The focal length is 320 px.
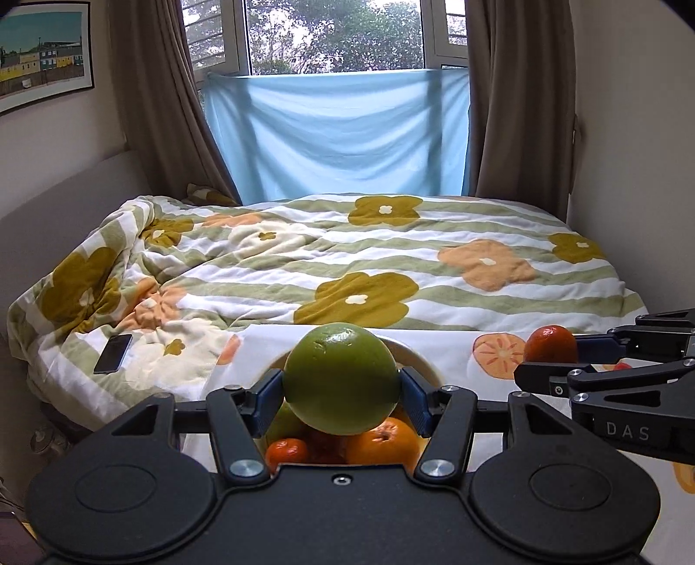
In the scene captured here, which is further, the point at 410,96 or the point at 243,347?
the point at 410,96

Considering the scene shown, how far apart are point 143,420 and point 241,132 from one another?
1666 mm

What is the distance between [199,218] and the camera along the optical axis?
1190mm

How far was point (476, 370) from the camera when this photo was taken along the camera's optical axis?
0.34 m

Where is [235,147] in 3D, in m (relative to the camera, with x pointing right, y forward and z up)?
(-0.546, 1.468, 0.787)

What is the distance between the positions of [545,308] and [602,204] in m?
0.75

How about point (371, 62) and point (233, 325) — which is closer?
point (233, 325)

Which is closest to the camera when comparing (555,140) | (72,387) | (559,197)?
(72,387)

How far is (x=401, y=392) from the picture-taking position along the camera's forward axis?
0.14 m

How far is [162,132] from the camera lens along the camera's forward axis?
130.6 cm

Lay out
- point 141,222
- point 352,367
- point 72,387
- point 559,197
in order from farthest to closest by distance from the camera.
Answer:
point 559,197 → point 141,222 → point 72,387 → point 352,367

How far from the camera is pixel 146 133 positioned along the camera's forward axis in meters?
1.28

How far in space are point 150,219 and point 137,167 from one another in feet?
1.71

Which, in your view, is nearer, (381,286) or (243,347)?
(243,347)

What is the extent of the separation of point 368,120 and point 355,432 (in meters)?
1.53

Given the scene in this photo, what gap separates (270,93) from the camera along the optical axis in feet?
4.26

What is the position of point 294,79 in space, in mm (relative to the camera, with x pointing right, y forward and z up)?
(-223, 1255, 1042)

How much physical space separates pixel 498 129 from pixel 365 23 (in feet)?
2.58

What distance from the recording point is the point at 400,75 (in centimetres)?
121.2

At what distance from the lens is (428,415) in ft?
0.34

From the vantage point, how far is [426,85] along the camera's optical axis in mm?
1226

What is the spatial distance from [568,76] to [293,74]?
1273 mm

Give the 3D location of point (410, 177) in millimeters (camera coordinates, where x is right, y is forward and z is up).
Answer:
(339, 1498, 612)
